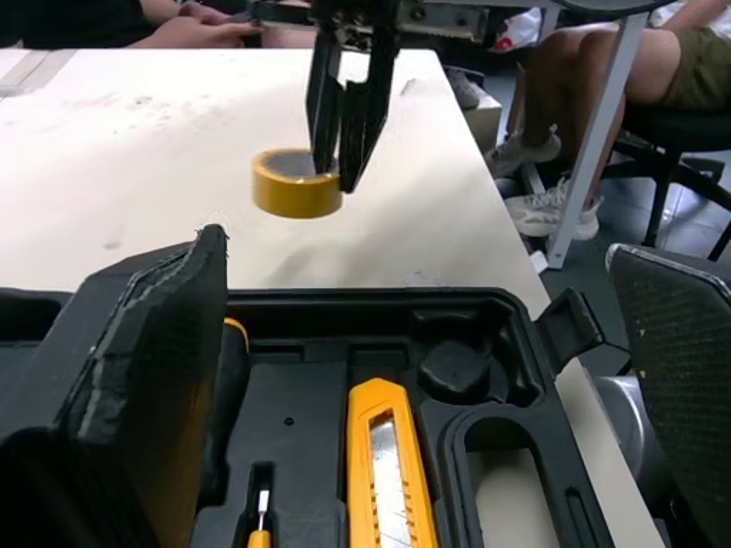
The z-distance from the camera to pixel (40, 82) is 0.643 m.
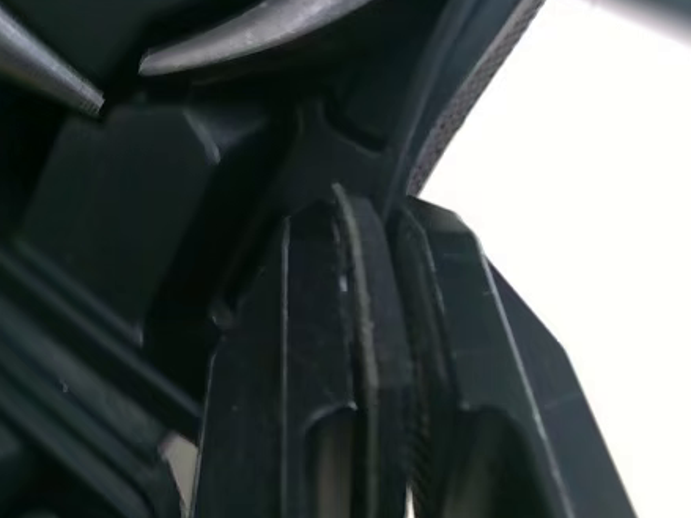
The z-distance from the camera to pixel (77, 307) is 0.112 m.
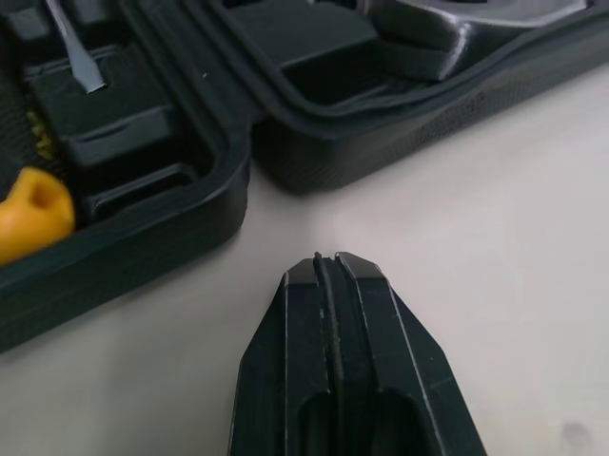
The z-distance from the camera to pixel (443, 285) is 0.098 m.
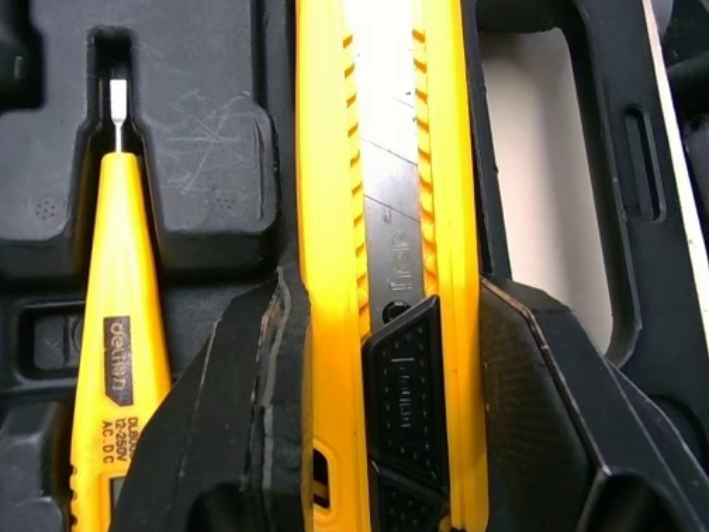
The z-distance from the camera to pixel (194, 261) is 0.104 m.
